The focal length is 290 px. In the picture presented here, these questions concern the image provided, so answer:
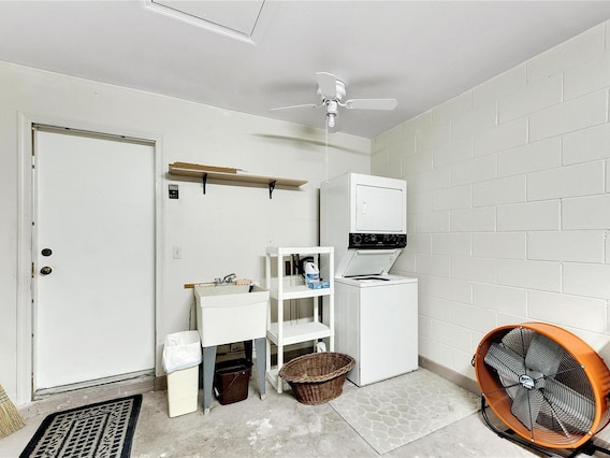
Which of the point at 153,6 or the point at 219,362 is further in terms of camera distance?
the point at 219,362

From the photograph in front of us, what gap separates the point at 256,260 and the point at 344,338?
111 centimetres

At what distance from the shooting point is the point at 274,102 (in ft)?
8.75

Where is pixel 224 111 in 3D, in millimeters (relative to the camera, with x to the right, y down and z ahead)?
(-755, -1121, 2804)

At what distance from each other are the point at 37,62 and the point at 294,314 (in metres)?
2.89

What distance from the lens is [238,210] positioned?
2.86 meters

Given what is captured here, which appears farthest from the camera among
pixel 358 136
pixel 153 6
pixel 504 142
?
pixel 358 136

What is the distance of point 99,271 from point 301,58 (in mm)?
2286

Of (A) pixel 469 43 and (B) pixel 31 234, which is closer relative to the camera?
(A) pixel 469 43

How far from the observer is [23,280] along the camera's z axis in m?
2.18

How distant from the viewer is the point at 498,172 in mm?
2133

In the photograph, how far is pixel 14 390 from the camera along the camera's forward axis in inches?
84.3

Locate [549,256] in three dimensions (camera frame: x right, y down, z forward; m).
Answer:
(1.60, 0.18, 1.82)

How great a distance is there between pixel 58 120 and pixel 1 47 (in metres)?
0.48

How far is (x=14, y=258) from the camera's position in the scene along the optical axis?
2157 millimetres

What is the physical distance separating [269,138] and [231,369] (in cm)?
216

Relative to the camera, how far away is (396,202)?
2.77 metres

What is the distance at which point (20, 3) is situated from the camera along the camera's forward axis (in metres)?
1.62

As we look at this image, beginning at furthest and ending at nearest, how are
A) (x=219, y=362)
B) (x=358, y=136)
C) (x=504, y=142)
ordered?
(x=358, y=136) → (x=219, y=362) → (x=504, y=142)

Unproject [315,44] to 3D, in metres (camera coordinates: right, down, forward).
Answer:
(0.07, -1.17, 1.85)

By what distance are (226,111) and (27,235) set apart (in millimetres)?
1822

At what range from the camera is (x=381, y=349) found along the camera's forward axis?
8.11 feet

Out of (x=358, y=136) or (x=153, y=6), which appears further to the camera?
(x=358, y=136)
